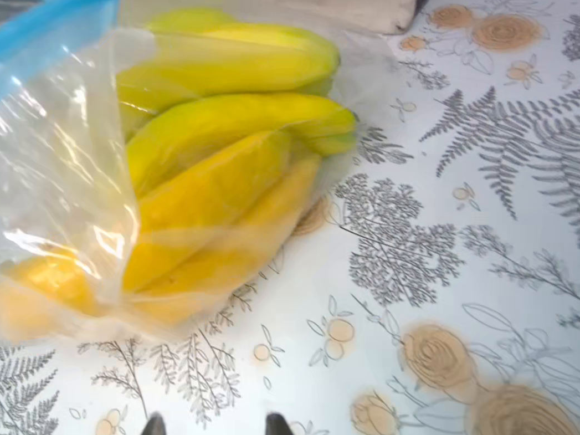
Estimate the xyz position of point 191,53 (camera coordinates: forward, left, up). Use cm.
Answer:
(18.5, 5.1, 7.8)

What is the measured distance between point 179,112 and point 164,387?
13.8cm

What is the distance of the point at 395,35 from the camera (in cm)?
32.9

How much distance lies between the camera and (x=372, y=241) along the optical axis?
0.229 metres

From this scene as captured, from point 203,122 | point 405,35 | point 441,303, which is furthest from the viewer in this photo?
point 405,35

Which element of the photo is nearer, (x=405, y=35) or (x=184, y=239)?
(x=184, y=239)

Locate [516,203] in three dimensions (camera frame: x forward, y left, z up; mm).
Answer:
(233, -117, 7)

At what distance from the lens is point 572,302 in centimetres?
20.2

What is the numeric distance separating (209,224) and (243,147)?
1.56 inches

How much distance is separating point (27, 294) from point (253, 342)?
0.116 m

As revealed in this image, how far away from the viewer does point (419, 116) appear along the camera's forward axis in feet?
0.906

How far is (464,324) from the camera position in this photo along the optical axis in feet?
0.657

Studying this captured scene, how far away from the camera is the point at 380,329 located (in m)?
0.202

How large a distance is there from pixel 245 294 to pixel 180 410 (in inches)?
2.70

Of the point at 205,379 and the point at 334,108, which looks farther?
the point at 334,108

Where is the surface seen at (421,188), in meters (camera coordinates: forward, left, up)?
(0.245, -0.075, 0.016)

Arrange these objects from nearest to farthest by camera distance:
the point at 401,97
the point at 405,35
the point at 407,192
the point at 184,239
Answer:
the point at 184,239 → the point at 407,192 → the point at 401,97 → the point at 405,35

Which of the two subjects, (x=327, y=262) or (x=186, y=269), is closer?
(x=186, y=269)

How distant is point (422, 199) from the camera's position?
0.789 ft

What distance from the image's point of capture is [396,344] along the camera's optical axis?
0.197 meters

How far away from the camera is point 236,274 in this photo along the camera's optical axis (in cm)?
18.6

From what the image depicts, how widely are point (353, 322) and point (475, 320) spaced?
5.5cm

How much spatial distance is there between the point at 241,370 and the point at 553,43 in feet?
0.945
